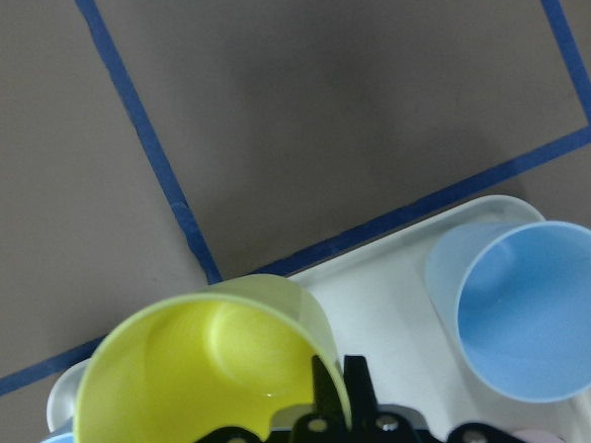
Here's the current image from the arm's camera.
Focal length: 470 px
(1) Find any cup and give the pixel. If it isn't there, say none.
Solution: (193, 375)
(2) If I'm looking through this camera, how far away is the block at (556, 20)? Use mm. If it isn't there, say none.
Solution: none
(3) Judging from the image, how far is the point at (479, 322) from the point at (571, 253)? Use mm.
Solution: ~69 mm.
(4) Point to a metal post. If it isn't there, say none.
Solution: none
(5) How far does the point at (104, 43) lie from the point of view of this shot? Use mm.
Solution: ~262 mm.
